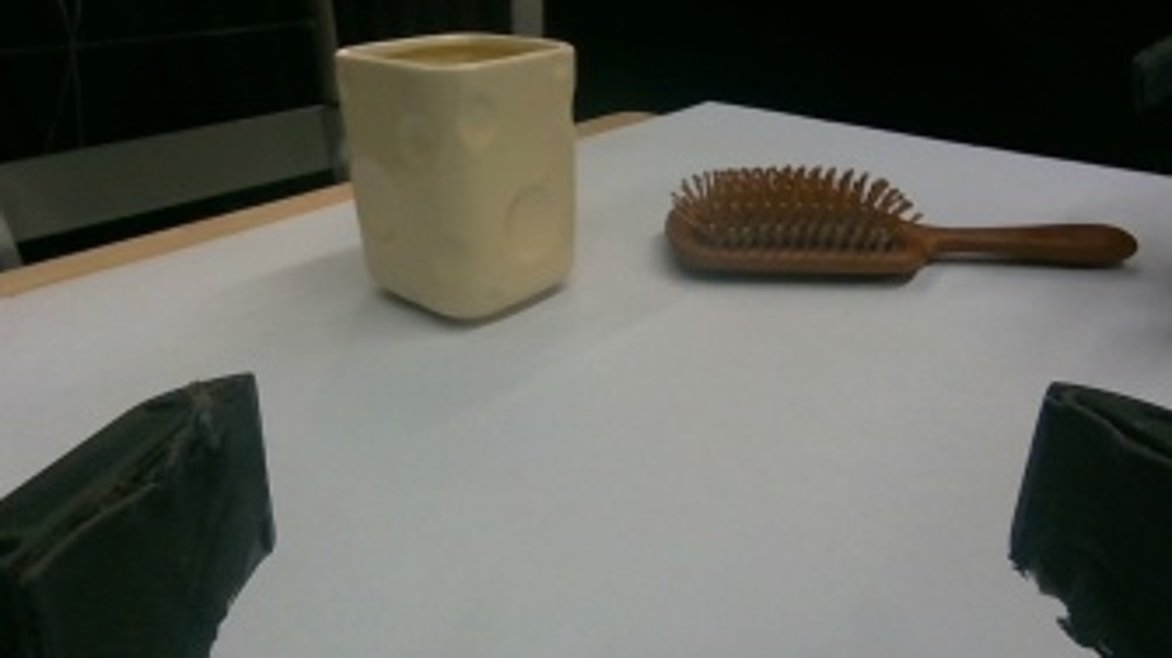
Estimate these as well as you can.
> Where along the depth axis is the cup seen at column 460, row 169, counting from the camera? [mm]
I'd say 299 mm.
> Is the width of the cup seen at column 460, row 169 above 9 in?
no
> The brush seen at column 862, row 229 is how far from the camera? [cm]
I'd say 37 cm.
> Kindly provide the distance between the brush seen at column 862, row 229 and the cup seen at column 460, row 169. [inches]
Roughly 8 in in a straight line.
